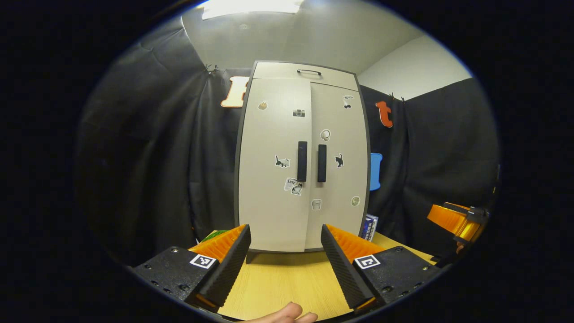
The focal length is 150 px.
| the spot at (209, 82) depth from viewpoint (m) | 0.80 |
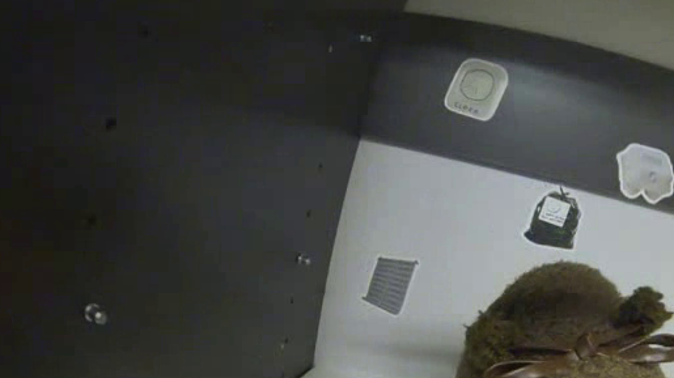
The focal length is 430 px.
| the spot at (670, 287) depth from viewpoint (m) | 0.20 |
